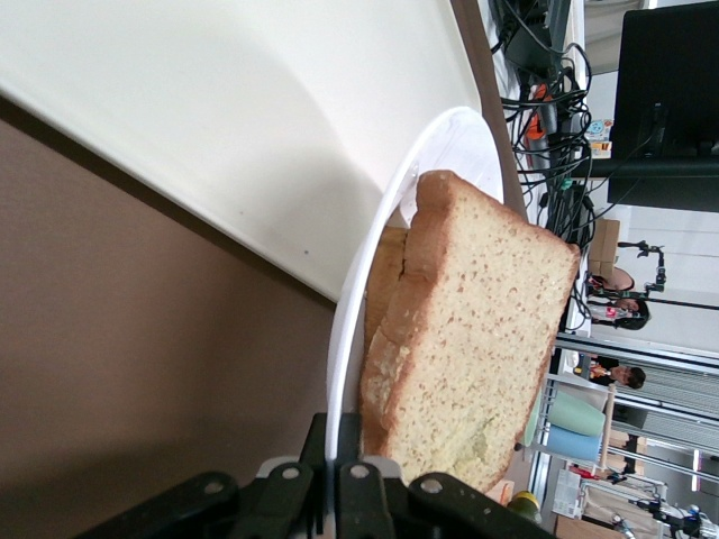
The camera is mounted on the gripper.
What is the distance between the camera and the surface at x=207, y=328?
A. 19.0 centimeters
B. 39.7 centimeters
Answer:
A
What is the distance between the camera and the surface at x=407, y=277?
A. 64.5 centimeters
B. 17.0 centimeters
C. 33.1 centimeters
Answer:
B
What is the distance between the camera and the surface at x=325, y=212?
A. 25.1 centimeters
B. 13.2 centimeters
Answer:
A
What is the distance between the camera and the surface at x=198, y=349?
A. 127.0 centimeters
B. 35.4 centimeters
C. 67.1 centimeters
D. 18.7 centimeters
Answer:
D
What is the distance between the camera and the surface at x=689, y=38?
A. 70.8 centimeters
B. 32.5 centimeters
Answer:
A
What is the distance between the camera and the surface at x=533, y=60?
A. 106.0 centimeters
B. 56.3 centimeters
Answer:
B
